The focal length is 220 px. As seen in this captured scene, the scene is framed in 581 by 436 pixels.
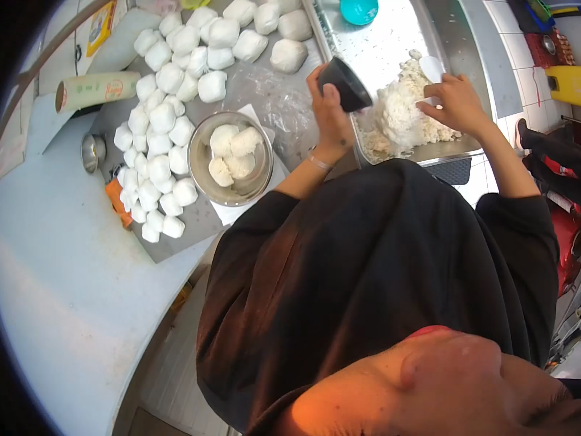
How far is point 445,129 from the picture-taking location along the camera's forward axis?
39.1cm

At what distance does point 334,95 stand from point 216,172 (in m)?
0.39

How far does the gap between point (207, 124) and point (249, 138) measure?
0.449ft

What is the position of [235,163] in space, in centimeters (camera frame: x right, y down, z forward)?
(-14.7, -13.9, 55.4)

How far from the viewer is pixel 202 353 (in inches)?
7.16

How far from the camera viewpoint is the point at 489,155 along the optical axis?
0.738 feet

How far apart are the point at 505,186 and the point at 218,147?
60.3cm

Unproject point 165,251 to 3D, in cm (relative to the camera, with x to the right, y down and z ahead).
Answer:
(-51.5, 13.3, 80.2)

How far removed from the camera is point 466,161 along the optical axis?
2.346 ft

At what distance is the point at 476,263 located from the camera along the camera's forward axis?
144mm

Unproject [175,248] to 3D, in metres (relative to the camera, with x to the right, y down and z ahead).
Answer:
(-0.451, 0.116, 0.776)

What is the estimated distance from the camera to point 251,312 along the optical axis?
193 millimetres

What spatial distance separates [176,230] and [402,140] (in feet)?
2.38

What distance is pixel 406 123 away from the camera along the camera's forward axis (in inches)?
12.33

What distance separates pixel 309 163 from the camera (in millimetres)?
335

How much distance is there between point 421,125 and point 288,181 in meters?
0.35

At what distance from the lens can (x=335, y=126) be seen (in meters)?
0.28
